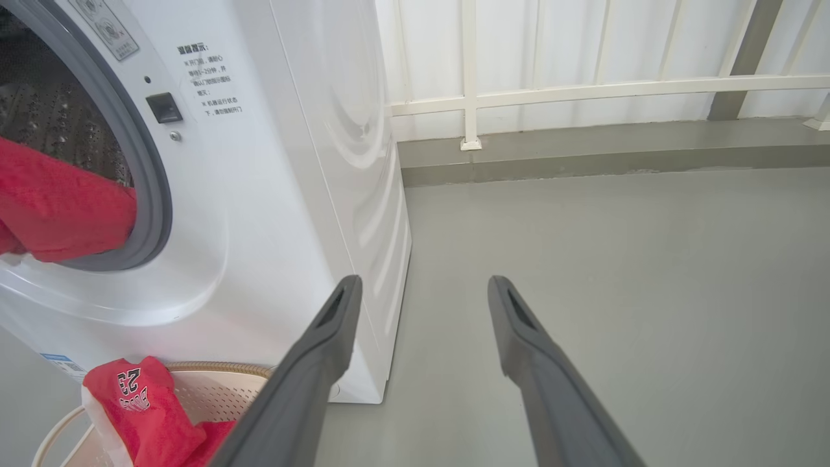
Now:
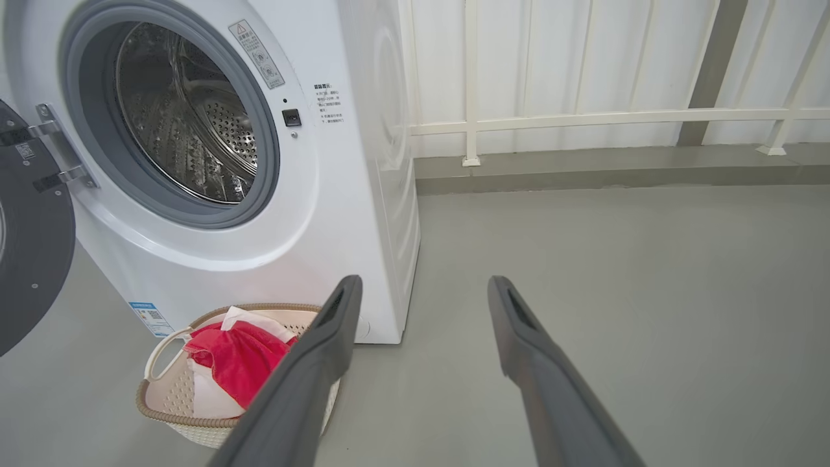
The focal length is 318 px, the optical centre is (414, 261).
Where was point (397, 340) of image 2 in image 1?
[377, 399]
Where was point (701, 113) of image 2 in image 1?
[741, 81]
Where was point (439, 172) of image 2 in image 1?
[433, 159]
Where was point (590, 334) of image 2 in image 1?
[630, 381]
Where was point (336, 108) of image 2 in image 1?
[225, 88]
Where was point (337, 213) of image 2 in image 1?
[264, 252]
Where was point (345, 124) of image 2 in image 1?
[245, 114]
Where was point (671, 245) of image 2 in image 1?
[718, 248]
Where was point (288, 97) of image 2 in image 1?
[150, 74]
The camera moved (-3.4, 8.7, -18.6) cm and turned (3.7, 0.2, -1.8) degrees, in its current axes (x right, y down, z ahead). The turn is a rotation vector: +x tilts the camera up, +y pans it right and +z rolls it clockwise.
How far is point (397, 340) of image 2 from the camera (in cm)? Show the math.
Same point in image 1: (377, 399)
Lens distortion: small
With the camera's turn undone = (377, 399) rotated by (-3.7, -0.2, 1.8) degrees = (370, 423)
Shift in y = 423 − 340 = 83 px
Pixels from centre = 423 − 261 = 162 px
Depth = (focal length × move down − pixels from centre × move ahead) ÷ shift = (318 × 8.7 − 162 × (-18.6)) ÷ 83 = (2766.6 − (-3013.2)) ÷ 83 = 5779.8 ÷ 83 = 69.6 cm
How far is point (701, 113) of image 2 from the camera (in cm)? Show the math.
Same point in image 1: (741, 81)
Lens distortion: too large to triangulate
Depth by eye ≈ 124.7 cm
